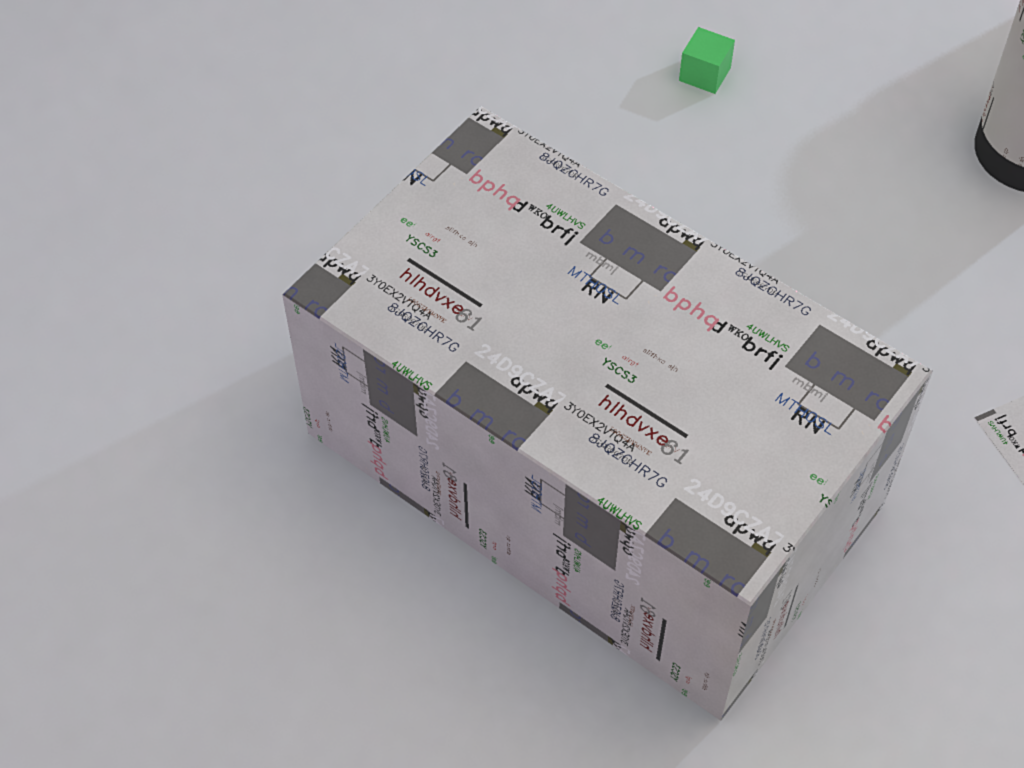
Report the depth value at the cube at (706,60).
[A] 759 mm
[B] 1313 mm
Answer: A
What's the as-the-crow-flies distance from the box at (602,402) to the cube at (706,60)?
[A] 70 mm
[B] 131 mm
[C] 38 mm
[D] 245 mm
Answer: D
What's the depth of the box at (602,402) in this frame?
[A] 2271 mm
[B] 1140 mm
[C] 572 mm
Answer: C
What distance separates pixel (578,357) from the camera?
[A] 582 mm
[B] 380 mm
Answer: A
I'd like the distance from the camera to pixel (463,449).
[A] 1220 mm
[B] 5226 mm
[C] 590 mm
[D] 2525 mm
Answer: C
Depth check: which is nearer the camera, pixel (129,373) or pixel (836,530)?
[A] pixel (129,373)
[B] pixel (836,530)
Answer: B
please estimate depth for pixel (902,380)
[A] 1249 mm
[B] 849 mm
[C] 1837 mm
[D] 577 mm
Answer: D
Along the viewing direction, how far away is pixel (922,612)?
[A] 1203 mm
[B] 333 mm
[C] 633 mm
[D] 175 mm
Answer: C
